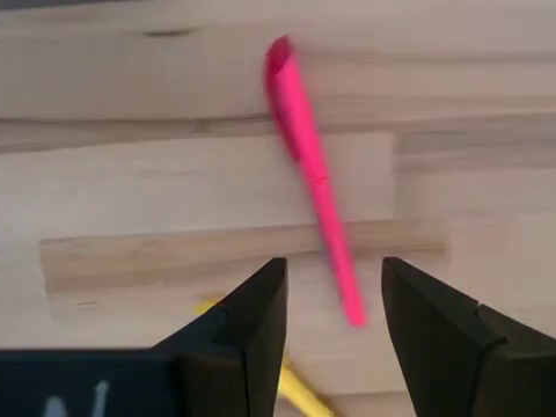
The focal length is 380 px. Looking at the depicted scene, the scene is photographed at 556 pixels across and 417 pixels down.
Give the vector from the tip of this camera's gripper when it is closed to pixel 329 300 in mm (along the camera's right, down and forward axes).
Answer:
(9, 27, 81)

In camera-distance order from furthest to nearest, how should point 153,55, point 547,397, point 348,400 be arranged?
point 348,400 > point 153,55 > point 547,397

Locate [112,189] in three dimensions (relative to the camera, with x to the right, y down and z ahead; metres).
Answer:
(-0.079, -0.009, 0.184)

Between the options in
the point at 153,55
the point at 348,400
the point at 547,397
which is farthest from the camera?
the point at 348,400

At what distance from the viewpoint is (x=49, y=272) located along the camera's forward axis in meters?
0.19

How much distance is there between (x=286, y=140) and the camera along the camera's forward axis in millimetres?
177

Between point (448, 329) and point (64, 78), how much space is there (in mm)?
188

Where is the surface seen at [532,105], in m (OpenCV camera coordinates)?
(0.122, -0.049, 0.171)

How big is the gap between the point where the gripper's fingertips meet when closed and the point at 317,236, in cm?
7.6

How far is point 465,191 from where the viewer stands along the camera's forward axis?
17.9 cm

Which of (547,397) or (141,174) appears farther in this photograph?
(141,174)

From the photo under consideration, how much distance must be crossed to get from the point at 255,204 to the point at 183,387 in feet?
0.48

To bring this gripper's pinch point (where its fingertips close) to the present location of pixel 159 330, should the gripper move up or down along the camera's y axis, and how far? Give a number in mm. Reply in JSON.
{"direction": "down", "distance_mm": 43}

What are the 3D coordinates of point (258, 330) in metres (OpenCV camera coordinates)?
(-0.003, 0.022, 0.067)

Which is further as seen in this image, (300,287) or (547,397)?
(300,287)

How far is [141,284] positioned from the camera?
19.2cm

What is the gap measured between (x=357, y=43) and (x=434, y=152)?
2.48 inches

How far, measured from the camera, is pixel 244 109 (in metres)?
0.18

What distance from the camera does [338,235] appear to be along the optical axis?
0.592 feet

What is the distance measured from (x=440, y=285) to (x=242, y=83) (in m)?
0.13

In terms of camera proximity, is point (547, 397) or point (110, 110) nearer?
point (547, 397)

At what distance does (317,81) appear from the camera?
173 mm

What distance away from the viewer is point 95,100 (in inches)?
7.01

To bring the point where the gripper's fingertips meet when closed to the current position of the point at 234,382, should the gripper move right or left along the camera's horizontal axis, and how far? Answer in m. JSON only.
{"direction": "left", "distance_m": 0.024}

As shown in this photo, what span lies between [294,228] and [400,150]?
0.209 feet

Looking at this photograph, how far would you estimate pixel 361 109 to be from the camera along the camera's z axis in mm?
175

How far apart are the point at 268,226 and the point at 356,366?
0.09 metres
